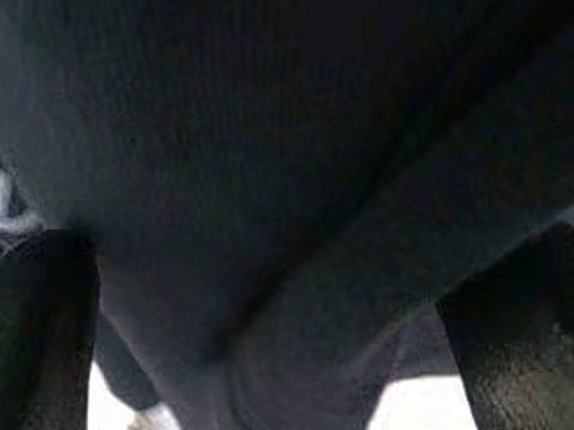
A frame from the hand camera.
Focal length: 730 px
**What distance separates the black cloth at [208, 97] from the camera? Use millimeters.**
71 millimeters

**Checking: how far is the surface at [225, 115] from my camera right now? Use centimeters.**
7.3 centimeters

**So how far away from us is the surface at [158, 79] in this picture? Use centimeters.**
6.9 centimeters

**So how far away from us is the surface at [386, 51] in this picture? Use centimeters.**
6.7 centimeters

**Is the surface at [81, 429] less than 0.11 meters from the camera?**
Yes

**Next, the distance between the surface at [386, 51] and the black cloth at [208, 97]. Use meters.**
0.017 meters

